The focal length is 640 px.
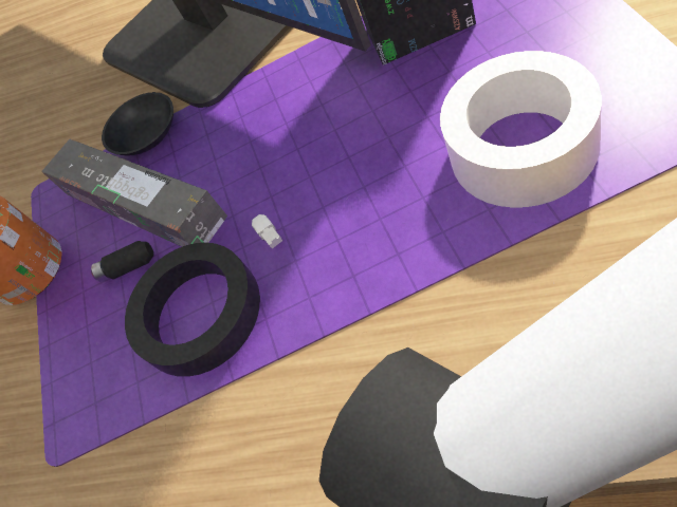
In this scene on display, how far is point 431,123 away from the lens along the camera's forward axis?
1.847ft

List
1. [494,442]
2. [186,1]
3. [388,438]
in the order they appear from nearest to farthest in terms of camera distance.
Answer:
[494,442], [388,438], [186,1]

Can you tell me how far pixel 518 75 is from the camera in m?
0.502

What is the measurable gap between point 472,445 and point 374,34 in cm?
44.6

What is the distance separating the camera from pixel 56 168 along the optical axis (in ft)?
2.075

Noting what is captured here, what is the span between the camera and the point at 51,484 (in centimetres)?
49.8

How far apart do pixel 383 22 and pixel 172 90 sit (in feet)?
0.807

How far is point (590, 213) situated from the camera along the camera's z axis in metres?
0.471

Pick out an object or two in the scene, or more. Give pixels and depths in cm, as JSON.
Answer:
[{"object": "plug", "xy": [123, 261], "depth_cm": 56.8}, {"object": "bowl", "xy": [139, 124], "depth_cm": 68.9}, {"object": "box", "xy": [135, 193], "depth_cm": 57.6}]

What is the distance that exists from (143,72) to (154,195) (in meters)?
0.229

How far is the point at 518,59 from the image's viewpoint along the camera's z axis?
0.503 m

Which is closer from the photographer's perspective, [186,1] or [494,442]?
[494,442]

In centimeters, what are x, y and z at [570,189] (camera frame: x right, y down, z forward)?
(17.4, -4.8, 48.1)

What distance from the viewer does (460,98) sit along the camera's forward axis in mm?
501

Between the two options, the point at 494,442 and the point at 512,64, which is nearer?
the point at 494,442

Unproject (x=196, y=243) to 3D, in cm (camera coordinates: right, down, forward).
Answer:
(-12.0, -0.9, 54.5)

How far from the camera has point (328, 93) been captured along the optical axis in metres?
0.625

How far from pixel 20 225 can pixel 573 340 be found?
51.3 centimetres
